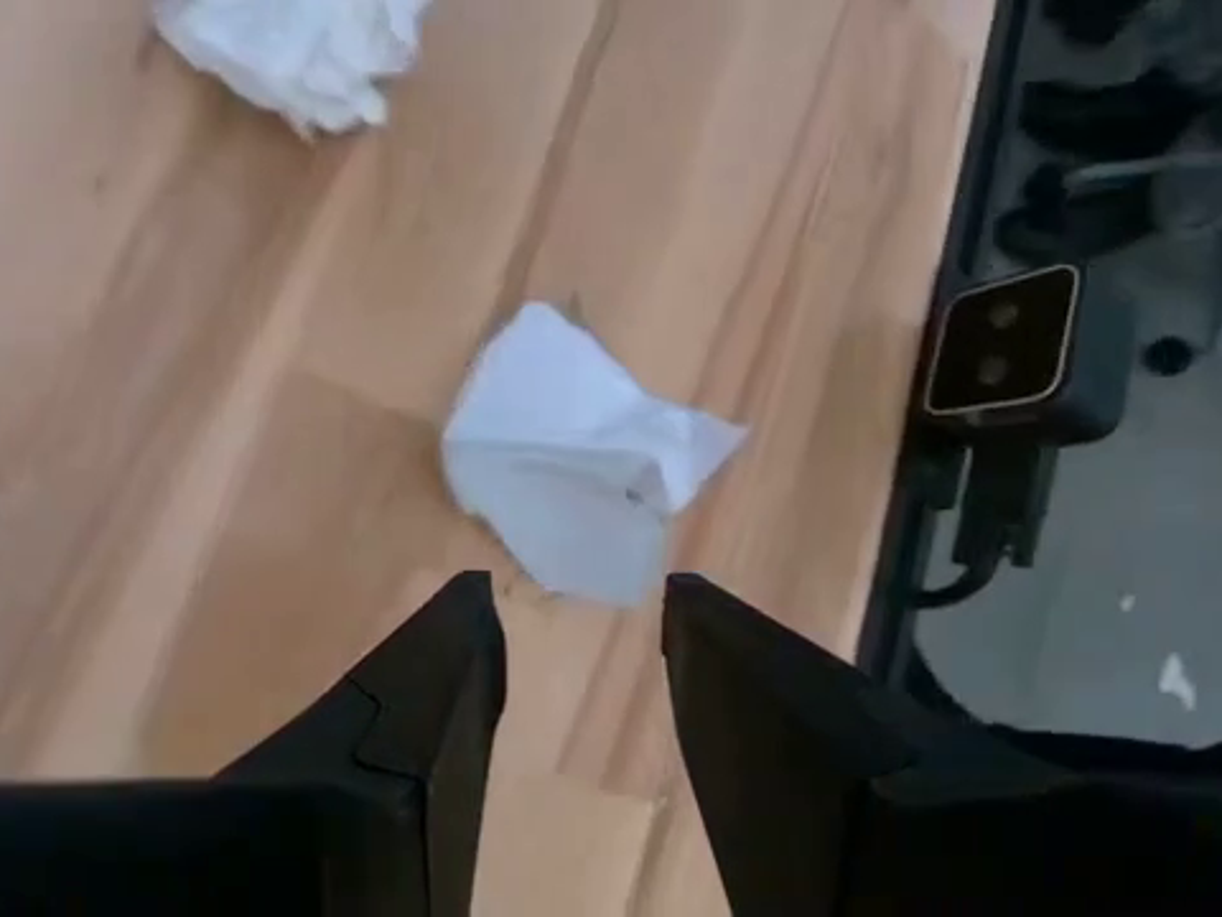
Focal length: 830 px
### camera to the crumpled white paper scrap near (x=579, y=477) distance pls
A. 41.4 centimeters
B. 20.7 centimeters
B

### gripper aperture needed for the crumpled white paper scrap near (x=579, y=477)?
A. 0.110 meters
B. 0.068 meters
B

